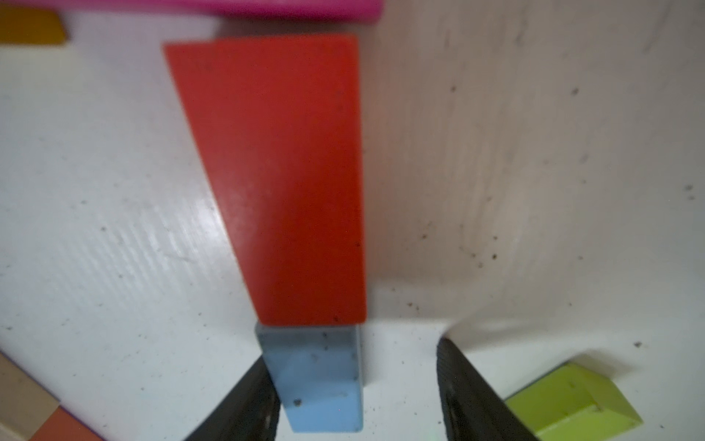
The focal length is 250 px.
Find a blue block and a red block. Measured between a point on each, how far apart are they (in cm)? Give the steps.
Blue block: pixel (312, 355), depth ~ 7.3 cm
Red block: pixel (282, 235), depth ~ 5.5 cm
Difference in the image plane ~ 3.5 cm
Depth difference = 7.3 - 5.5 = 1.8 cm
Total distance = sqrt(difference in the image plane**2 + depth difference**2) = sqrt(3.5**2 + 1.8**2) = 3.9 cm
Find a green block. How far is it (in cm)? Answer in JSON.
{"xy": [574, 406], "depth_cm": 9.5}
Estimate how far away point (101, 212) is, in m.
0.07
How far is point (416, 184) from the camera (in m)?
0.07
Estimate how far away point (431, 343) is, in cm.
9.9
